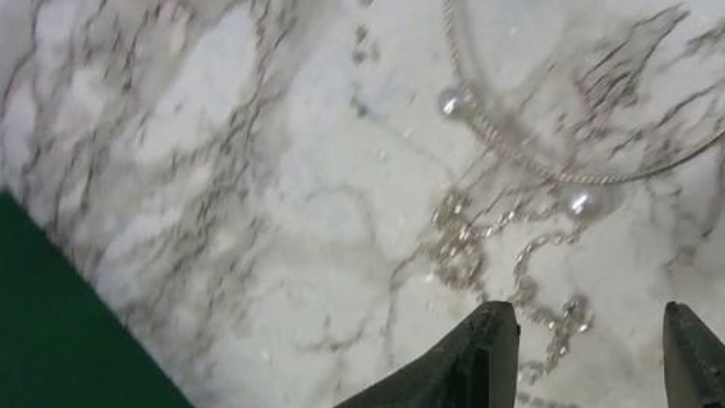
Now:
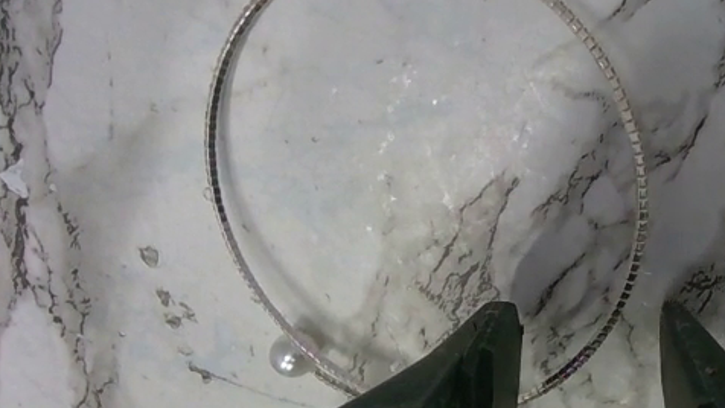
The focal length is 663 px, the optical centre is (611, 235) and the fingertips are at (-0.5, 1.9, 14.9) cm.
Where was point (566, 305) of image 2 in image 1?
[685, 124]
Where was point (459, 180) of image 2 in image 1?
[643, 2]
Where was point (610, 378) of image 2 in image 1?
[695, 195]
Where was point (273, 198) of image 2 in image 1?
out of view
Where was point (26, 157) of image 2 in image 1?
out of view
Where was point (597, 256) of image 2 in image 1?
[723, 90]
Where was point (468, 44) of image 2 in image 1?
out of view
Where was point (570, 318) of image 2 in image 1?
[683, 136]
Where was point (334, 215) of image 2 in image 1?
[534, 3]
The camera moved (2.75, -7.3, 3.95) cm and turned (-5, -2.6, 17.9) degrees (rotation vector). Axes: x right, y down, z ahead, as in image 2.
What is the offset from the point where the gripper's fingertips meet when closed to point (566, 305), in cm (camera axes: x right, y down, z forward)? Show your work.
Same point in image 1: (685, 124)
Lens distortion: small
With the camera's turn undone = (685, 124) rotated by (5, 2.6, -17.9) degrees = (669, 41)
Parallax in y = 41 − 305 = -264 px
Pixels from centre = 41 − 235 = -194 px
Depth = (focal length × move down − pixels from centre × move ahead) ÷ parallax = (663 × (-7.3) − (-194) × 3.95) ÷ (-264) = (-4839.9 − (-766.3)) ÷ (-264) = -4073.6 ÷ (-264) = 15.4 cm
Right of the camera = (x − centre x) × depth ÷ focal length = (566 − 611) × 15.4 ÷ 663 = -1.0 cm
Down from the camera = (y − centre y) × depth ÷ focal length = (305 − 235) × 15.4 ÷ 663 = 1.6 cm
From the fingertips = (right, down, depth) − fingertips = (-1.0, 1.6, 15.4) − (-0.5, 1.9, 14.9) = (-0.5, -0.3, 0.5) cm
Between the fingers? yes
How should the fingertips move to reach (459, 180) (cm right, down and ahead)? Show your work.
Same point in image 1: (643, 2)
Lens distortion: small
With the camera's turn undone = (643, 2) rotated by (5, 2.6, -17.9) degrees = (589, -68)
Parallax in y = -68 − 180 = -248 px
Pixels from centre = -68 − 235 = -303 px
Depth = (focal length × move down − pixels from centre × move ahead) ÷ parallax = (663 × (-7.3) − (-303) × 3.95) ÷ (-248) = (-4839.9 − (-1196.85)) ÷ (-248) = -3643.05 ÷ (-248) = 14.7 cm
Right of the camera = (x − centre x) × depth ÷ focal length = (459 − 611) × 14.7 ÷ 663 = -3.4 cm
Down from the camera = (y − centre y) × depth ÷ focal length = (180 − 235) × 14.7 ÷ 663 = -1.2 cm
From the fingertips = (right, down, depth) − fingertips = (-3.4, -1.2, 14.7) − (-0.5, 1.9, 14.9) = (-2.9, -3.1, -0.2) cm
Between the fingers? no
